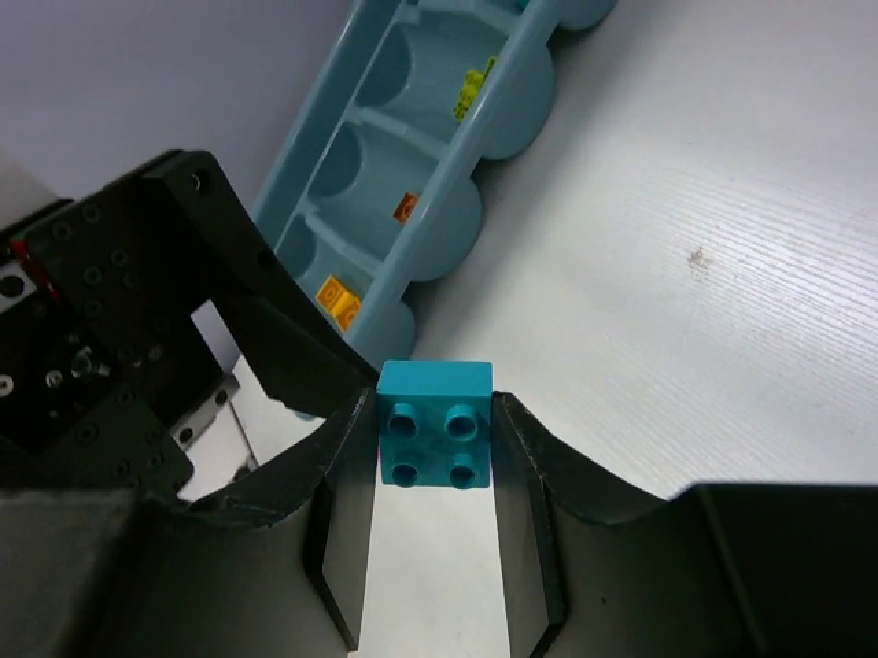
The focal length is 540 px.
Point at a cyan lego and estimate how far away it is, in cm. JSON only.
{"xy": [434, 403], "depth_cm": 14.3}
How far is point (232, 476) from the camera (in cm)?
68.2
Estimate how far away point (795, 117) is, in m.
0.331
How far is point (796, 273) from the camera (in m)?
0.308
